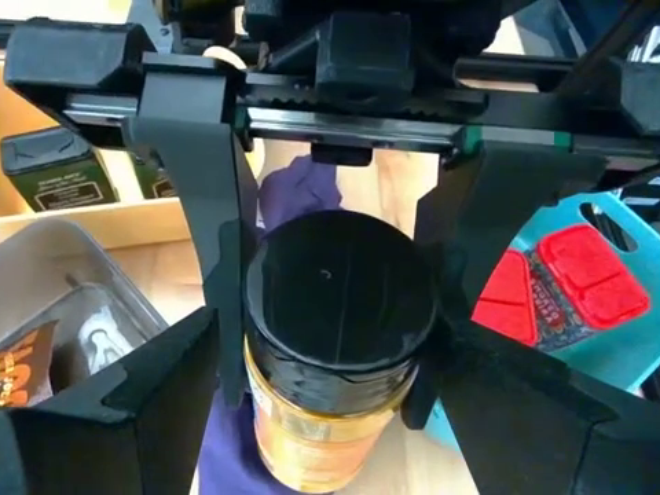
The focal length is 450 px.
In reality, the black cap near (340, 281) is 4.3 centimeters wide.
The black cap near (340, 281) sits 10.3 centimeters from the camera.
